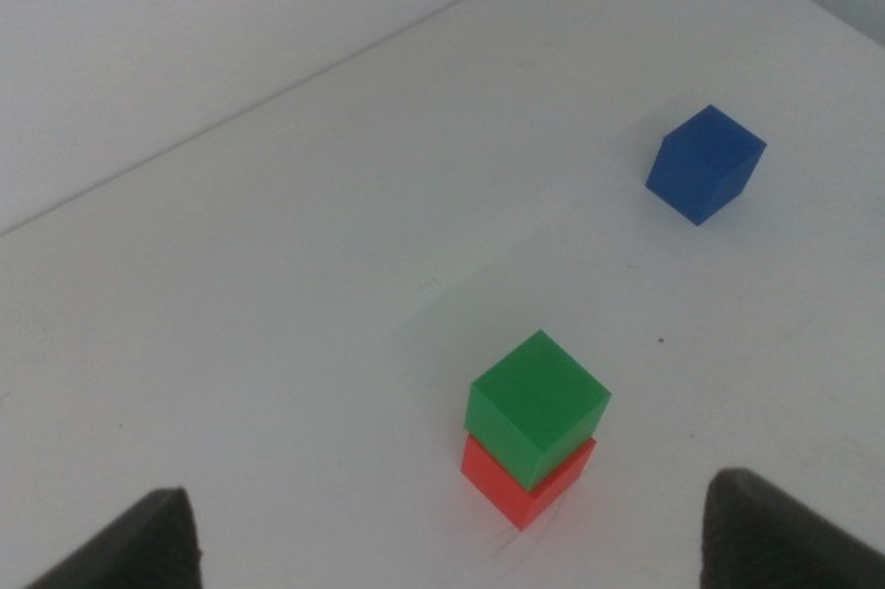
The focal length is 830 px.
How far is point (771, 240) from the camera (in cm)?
59.4
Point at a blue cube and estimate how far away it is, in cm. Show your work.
Location: (708, 157)
Endpoints: (668, 137), (740, 191)
Size in the image = sqrt((740 - 668)^2 + (191 - 137)^2) = 90 px
True size: about 6.6 cm
Distance from the camera = focal length * true size / size in the image = 830 * 6.6 / 90 = 60.9 cm
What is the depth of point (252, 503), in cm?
49.3
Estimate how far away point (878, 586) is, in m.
0.083
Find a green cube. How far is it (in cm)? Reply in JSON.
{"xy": [538, 399], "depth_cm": 40.3}
